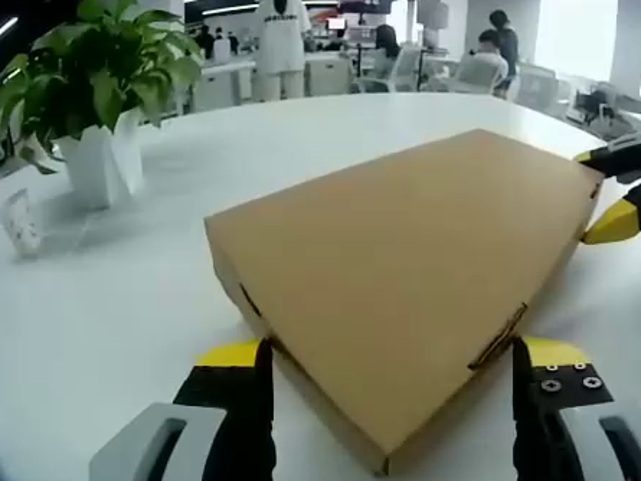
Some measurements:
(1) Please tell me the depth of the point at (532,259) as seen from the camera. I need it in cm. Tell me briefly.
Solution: 12.1 centimetres from the camera.
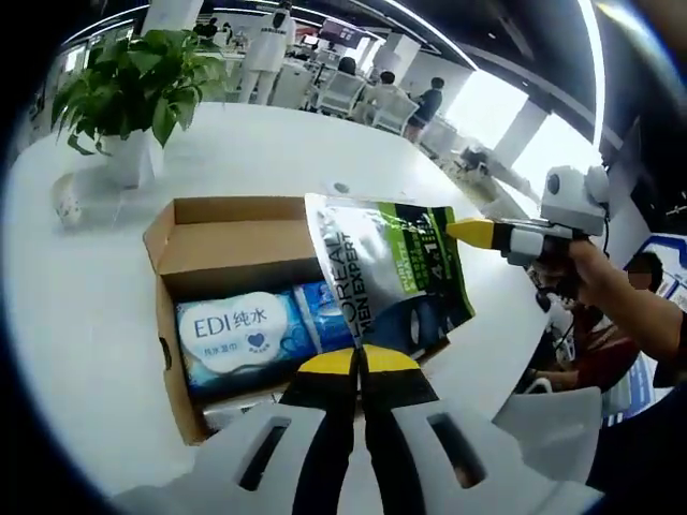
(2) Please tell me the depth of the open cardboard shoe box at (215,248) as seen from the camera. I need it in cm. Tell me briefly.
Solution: 22.6 centimetres from the camera.
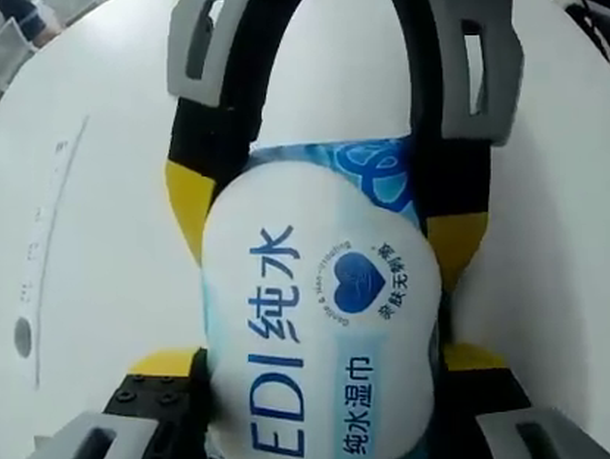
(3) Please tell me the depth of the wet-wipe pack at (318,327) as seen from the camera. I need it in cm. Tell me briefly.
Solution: 8.2 centimetres from the camera.
